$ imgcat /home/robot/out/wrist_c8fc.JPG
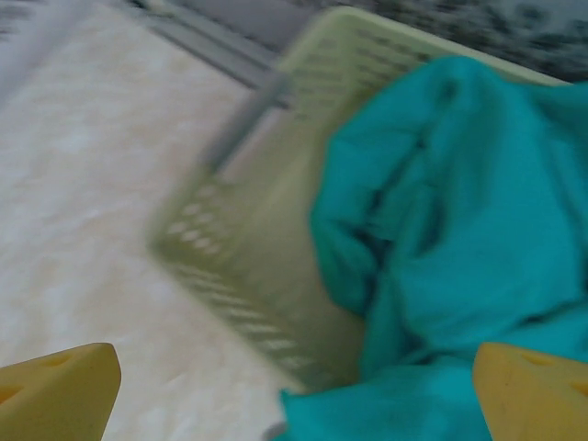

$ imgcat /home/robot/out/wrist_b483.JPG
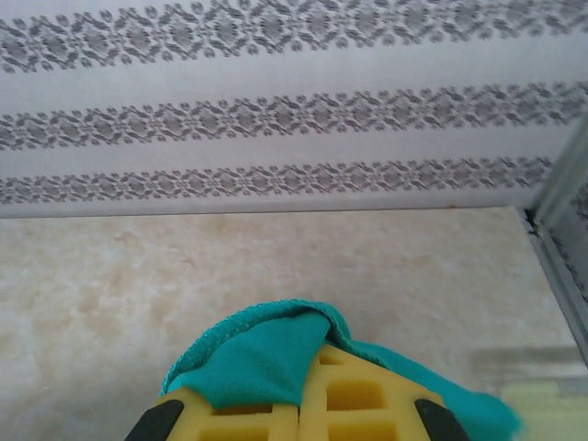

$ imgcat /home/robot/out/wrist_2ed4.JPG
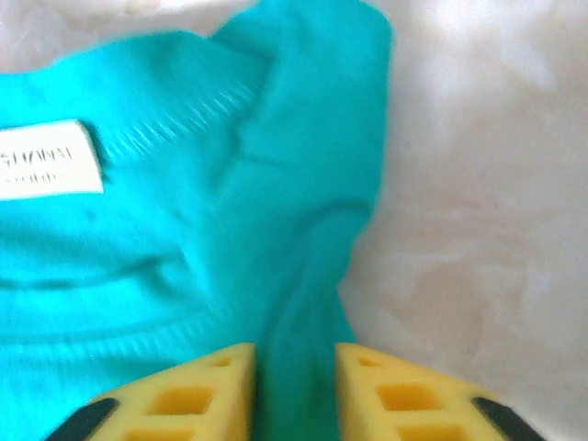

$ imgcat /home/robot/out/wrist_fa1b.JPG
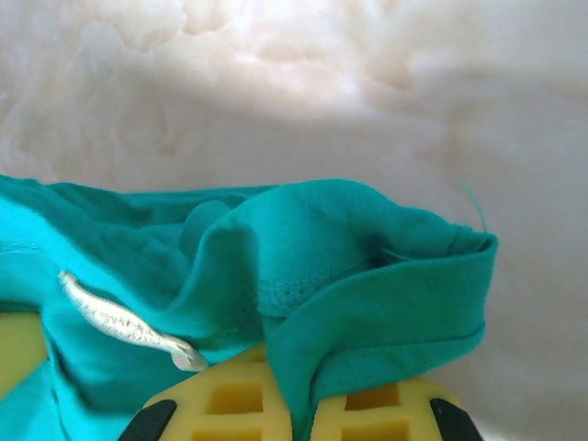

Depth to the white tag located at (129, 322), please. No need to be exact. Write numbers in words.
Ninety-one millimetres
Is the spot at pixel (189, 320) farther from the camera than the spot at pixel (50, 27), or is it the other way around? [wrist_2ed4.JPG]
The spot at pixel (50, 27)
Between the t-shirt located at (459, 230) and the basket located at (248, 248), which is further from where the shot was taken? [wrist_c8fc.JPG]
The basket
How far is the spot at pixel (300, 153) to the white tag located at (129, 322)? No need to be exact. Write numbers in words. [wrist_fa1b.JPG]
Sixty-seven millimetres
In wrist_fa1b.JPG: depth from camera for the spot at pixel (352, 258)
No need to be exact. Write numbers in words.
Seventy-four millimetres
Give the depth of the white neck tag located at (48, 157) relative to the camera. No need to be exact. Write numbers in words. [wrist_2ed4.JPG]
One hundred thirty-one millimetres
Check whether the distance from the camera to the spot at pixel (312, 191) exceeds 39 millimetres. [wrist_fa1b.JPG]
Yes
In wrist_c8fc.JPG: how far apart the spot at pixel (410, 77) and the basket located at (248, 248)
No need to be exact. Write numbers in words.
One hundred sixty-six millimetres
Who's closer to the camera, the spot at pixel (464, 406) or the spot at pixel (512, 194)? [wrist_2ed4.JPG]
The spot at pixel (464, 406)
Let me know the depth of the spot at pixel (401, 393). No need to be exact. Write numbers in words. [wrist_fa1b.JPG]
Sixty-five millimetres
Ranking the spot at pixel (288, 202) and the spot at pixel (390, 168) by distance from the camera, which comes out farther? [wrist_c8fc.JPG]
The spot at pixel (288, 202)
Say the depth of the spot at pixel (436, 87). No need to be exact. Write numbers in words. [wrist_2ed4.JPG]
One hundred three millimetres
